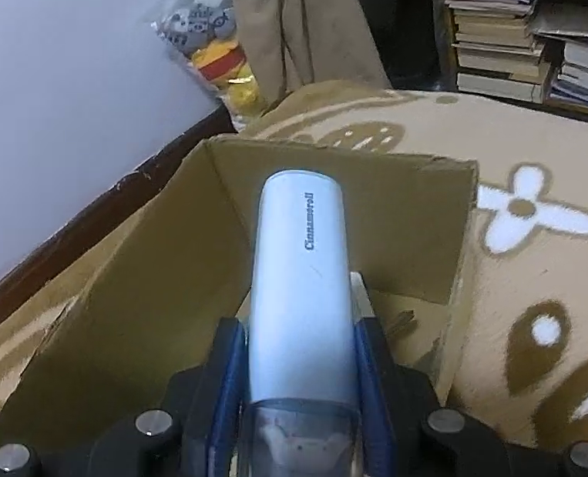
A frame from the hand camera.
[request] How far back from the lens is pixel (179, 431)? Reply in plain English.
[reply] The estimated depth of pixel (179, 431) from the camera is 0.077 metres.
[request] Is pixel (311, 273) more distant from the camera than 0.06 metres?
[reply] yes
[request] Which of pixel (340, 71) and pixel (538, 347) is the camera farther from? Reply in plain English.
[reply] Ranking pixel (340, 71) and pixel (538, 347) by depth, the farther comes out as pixel (340, 71).
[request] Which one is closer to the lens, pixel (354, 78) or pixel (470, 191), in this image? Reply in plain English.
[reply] Measured from the camera, the closer of pixel (354, 78) and pixel (470, 191) is pixel (470, 191).
